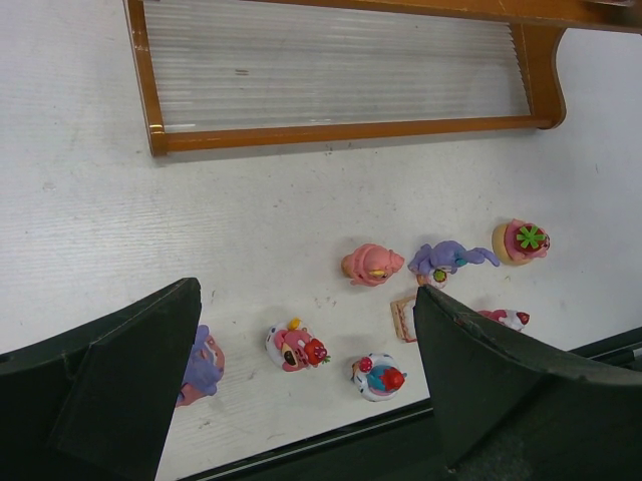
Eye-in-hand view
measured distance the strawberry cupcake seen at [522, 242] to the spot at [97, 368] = 44 cm.
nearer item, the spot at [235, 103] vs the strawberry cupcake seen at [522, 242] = The spot at [235, 103].
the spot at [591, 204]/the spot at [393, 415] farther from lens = The spot at [591, 204].
